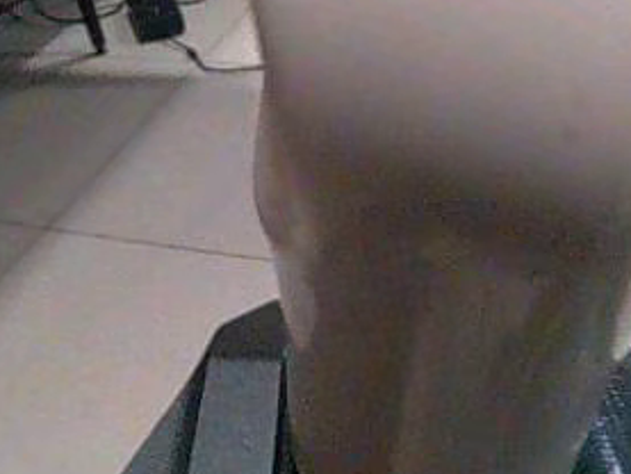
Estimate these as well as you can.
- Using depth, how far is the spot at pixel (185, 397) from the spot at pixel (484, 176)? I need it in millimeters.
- About 31 millimetres
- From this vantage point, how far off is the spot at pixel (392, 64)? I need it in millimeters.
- About 55 millimetres
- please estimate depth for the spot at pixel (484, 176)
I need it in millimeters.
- About 55 millimetres
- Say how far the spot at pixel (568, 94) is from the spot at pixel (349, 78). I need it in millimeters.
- About 13 millimetres
